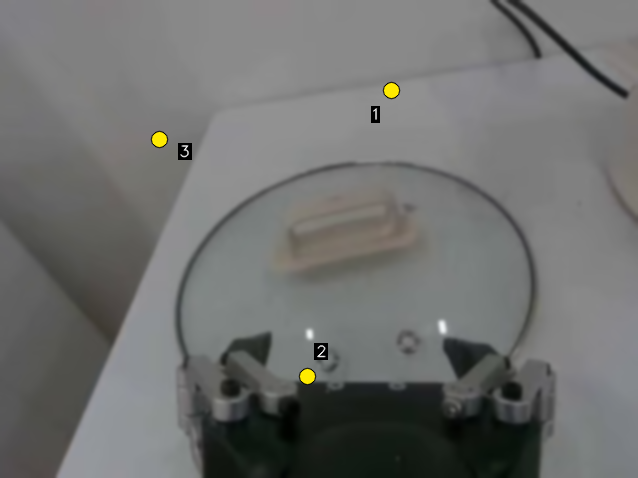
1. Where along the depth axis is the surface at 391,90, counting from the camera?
Around 56.7 cm.
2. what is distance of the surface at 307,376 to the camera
Around 28.0 cm.
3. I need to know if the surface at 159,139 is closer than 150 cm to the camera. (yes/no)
Yes.
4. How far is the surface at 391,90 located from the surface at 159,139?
Around 34.8 cm.
